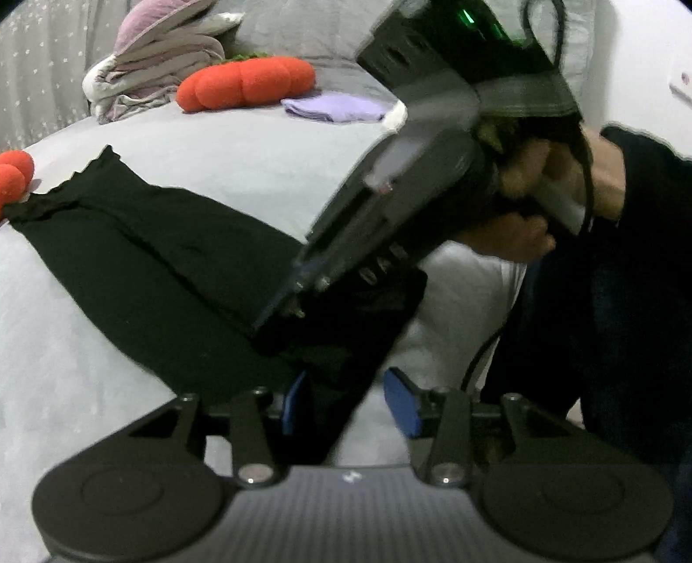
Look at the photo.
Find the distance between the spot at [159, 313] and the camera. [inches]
Roughly 7.7 inches
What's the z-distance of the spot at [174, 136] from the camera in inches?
Roughly 21.7 inches
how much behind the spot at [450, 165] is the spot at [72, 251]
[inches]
Roughly 5.3 inches
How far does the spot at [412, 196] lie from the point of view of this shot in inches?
Roughly 4.5 inches
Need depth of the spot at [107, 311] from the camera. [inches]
Roughly 7.5 inches
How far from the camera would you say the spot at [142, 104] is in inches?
Roughly 33.6 inches
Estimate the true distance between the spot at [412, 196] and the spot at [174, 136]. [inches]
Roughly 24.9 inches
